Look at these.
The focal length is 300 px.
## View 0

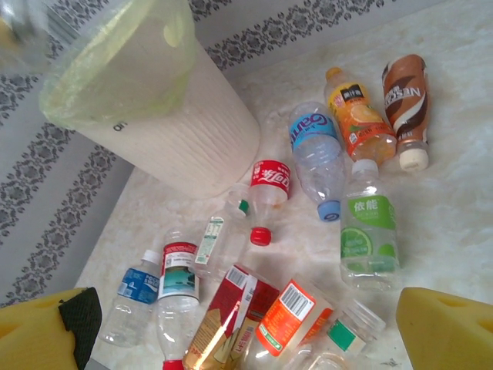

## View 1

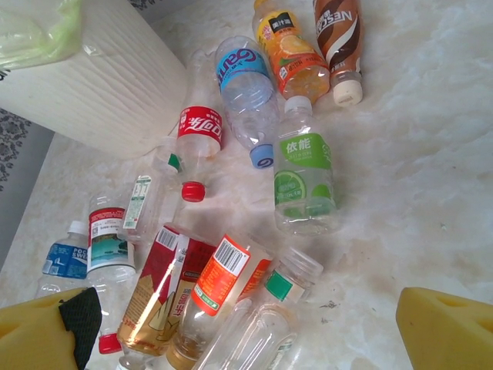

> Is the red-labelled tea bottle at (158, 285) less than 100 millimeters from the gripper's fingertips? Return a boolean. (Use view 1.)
false
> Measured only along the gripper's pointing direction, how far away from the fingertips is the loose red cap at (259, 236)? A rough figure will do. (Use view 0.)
288 millimeters
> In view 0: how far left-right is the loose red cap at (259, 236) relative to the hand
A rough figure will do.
19 millimeters to the right
